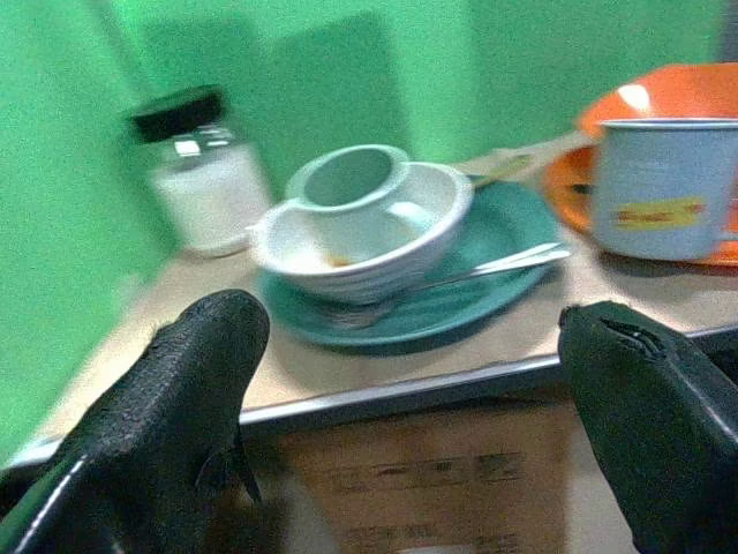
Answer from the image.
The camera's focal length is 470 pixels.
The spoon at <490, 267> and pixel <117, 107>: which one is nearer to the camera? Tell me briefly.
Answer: Should be the spoon at <490, 267>.
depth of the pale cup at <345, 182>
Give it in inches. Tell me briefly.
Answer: 13.9 inches from the camera.
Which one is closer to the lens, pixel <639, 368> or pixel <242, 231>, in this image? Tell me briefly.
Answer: Should be pixel <639, 368>.
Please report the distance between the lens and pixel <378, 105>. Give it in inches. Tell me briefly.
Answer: 19.7 inches.
